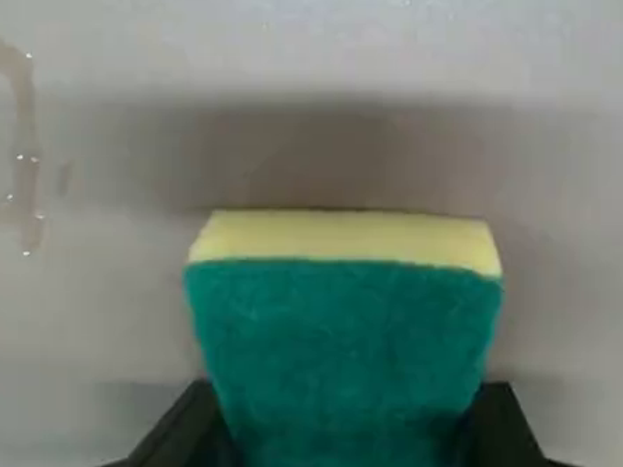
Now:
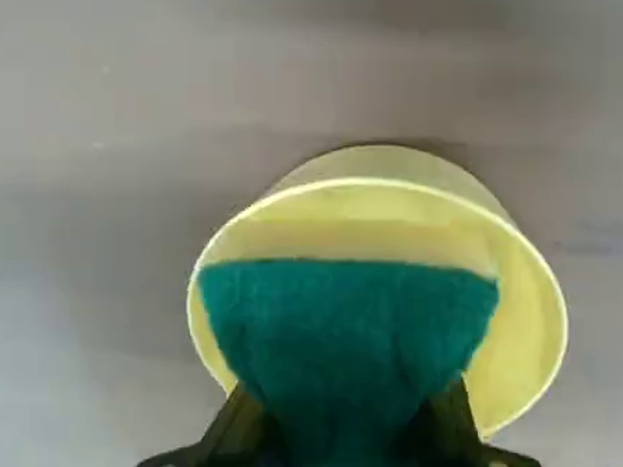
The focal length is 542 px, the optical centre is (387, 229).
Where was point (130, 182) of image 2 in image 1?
out of view
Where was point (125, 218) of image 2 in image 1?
out of view
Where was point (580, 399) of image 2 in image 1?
out of view
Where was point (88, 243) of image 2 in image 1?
out of view
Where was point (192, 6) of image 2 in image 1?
out of view
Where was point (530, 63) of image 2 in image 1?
out of view
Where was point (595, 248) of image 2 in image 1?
out of view
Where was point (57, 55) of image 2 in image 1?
out of view
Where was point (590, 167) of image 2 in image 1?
out of view
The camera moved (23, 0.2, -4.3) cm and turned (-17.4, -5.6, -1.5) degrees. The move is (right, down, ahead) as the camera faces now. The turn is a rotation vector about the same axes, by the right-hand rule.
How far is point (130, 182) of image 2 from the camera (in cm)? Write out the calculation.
Match in image 1: out of view, so can't triangulate
Depth ≈ 19.1 cm
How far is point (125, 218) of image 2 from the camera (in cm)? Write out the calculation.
Match in image 1: out of view, so can't triangulate
Depth ≈ 20.1 cm
